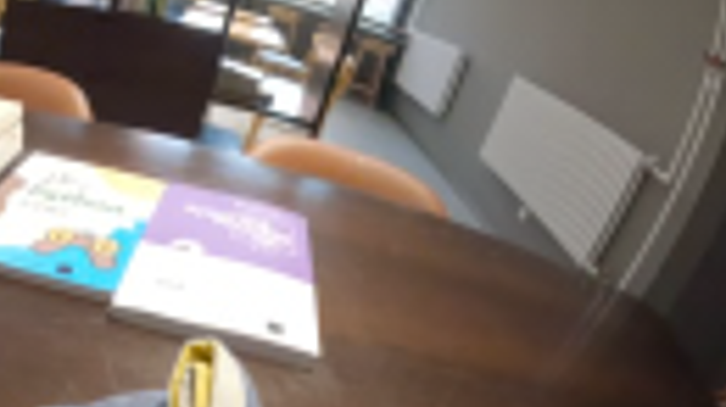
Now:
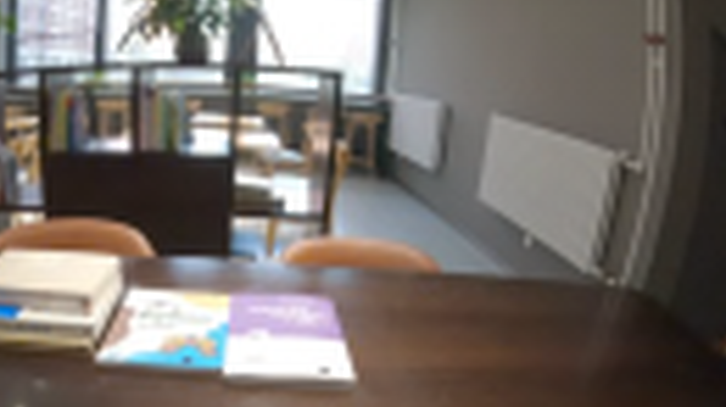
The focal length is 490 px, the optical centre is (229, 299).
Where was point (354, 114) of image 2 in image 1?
[366, 40]
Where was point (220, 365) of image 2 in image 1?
[113, 286]
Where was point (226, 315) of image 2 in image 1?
[150, 209]
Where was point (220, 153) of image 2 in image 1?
[210, 28]
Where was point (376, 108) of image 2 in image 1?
[392, 40]
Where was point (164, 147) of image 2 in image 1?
[147, 10]
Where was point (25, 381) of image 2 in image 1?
out of view
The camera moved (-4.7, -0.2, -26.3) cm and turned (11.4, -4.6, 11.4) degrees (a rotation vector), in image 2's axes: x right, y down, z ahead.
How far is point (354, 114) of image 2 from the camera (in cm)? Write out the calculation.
Match in image 1: (366, 40)
Lens distortion: too large to triangulate
Depth ≈ 557.6 cm
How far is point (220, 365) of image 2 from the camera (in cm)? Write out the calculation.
Match in image 1: (113, 286)
Lens distortion: small
Without the rotation = (113, 286) rotated by (-11.4, 4.6, -11.4) degrees = (161, 403)
Parallax in x = 161 − 220 = -59 px
Pixels from centre = 161 − 229 = -68 px
Depth = (focal length × move right − pixels from centre × move ahead) / parallax = (490 × (-4.7) − (-68) × (-26.3)) / (-59) = (-2303 − 1788.4) / (-59) = -4091.4 / (-59) = 69.3 cm
